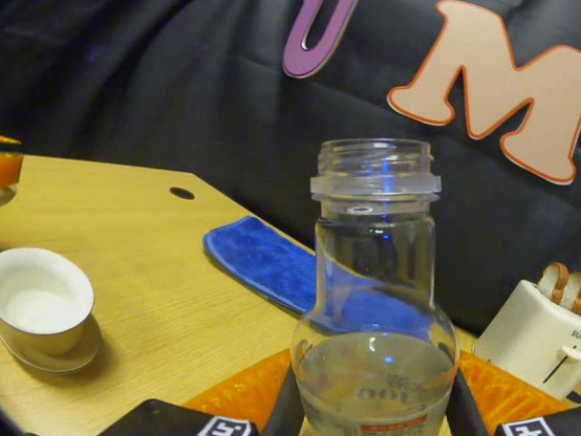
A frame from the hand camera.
Query: From the camera, how far is the point at (217, 190)?
Result: 0.798 metres
Query: Find the real distance, not the image one, between the point at (217, 190) and the point at (208, 90).
Result: 0.335 metres
Query: Is the point at (517, 55) more distant from the camera than 0.8 metres?
Result: no
Query: Of the point at (235, 306) and the point at (351, 146), is the latter farther from the camera?
Result: no
Query: Which is nearer in depth, the point at (240, 386) or the point at (208, 90)?
Result: the point at (240, 386)
Query: How far does the camera sit from the point at (325, 69)?
Result: 0.598 metres
